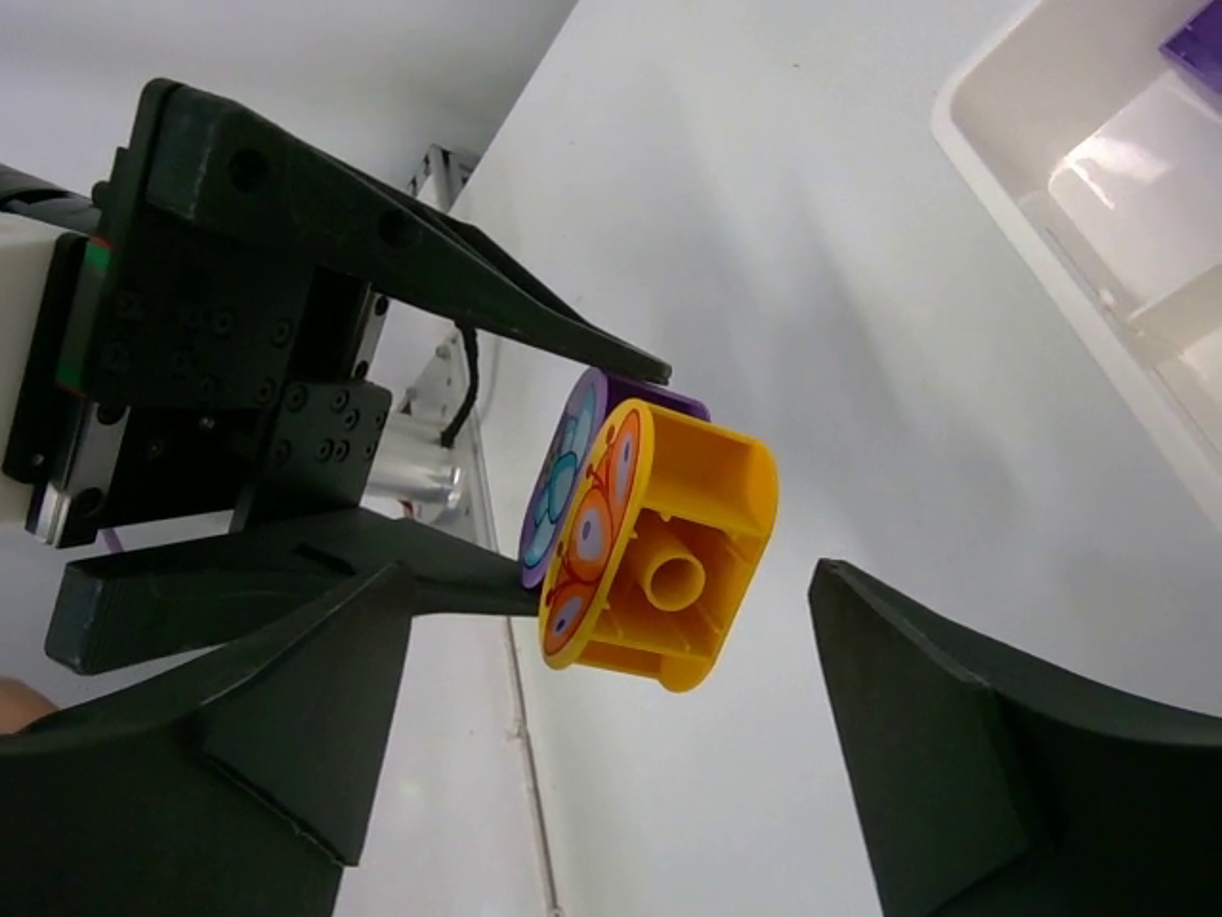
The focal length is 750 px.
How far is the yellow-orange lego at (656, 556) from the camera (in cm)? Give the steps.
True size ≈ 5.8 cm
Opposite edges: (617, 669), (704, 422)
Size in the image = sqrt((704 - 617)^2 + (669 - 422)^2) = 262 px
Depth = focal length * true size / size in the image = 750 * 5.8 / 262 = 16.6 cm
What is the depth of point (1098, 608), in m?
0.230
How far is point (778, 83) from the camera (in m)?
0.376
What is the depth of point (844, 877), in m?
0.284
